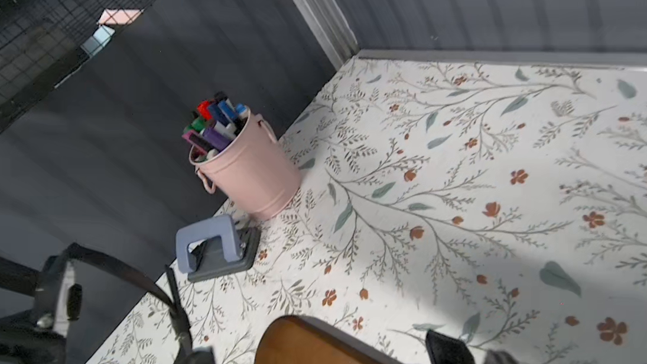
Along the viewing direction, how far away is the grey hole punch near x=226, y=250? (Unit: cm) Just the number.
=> 47.7
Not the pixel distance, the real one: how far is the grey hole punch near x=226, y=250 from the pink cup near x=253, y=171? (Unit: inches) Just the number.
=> 3.7
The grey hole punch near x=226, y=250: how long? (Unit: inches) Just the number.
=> 4.4
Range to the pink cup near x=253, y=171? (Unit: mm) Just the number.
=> 488
